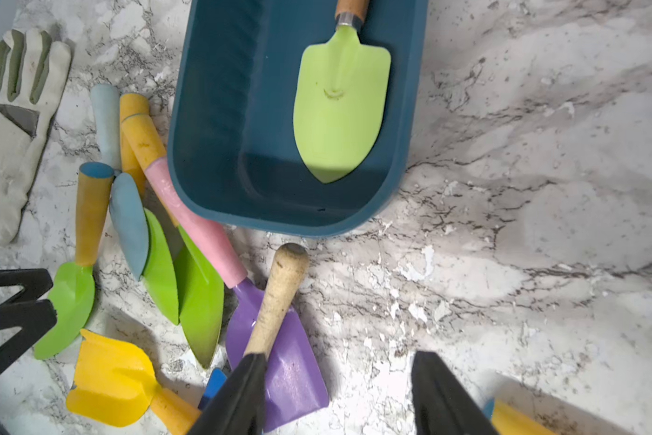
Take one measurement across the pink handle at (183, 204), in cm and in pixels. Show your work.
True span ≈ 10.0 cm
Endpoints: (151, 163), (242, 280)
Span in pixels = √((242 - 151)² + (280 - 163)²) = 148 px
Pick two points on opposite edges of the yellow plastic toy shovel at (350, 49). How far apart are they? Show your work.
True span ≈ 5.9 cm
Endpoints: (313, 44), (390, 56)
Span in pixels = √((390 - 313)² + (56 - 44)²) = 78 px
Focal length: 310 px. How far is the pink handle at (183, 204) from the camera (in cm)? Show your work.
Distance from the camera = focal length · true span / span in pixels = 310 · 10.0 / 148 = 20.9 cm
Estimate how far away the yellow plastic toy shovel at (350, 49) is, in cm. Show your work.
Distance from the camera = focal length · true span / span in pixels = 310 · 5.9 / 78 = 23.4 cm
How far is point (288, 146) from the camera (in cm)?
25.0
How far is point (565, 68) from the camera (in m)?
0.190
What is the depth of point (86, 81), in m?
0.373
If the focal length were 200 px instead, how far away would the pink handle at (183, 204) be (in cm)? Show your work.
Distance from the camera = focal length · true span / span in pixels = 200 · 10.0 / 148 = 13.5 cm
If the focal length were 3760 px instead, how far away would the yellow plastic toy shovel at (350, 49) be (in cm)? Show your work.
Distance from the camera = focal length · true span / span in pixels = 3760 · 5.9 / 78 = 284.4 cm
